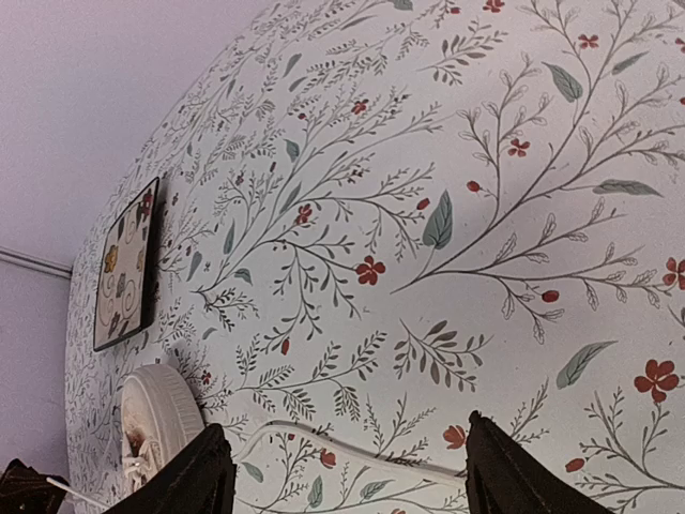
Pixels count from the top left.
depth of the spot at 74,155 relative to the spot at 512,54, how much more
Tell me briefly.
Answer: In this image, the spot at 74,155 is behind the spot at 512,54 by roughly 14.4 inches.
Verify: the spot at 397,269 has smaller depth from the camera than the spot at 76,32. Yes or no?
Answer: Yes.
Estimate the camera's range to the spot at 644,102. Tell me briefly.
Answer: Seen from the camera, the spot at 644,102 lies at a depth of 5.2 inches.
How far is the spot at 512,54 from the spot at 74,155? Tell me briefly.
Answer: The spot at 512,54 and the spot at 74,155 sit about 28.6 inches from each other.
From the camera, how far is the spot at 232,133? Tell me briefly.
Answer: The spot at 232,133 has a depth from the camera of 14.4 inches.
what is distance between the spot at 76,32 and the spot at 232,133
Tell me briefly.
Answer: Measured in 3D, the distance from the spot at 76,32 to the spot at 232,133 is 13.3 inches.
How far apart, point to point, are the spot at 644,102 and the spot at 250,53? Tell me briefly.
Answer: The distance of the spot at 644,102 from the spot at 250,53 is about 17.0 inches.
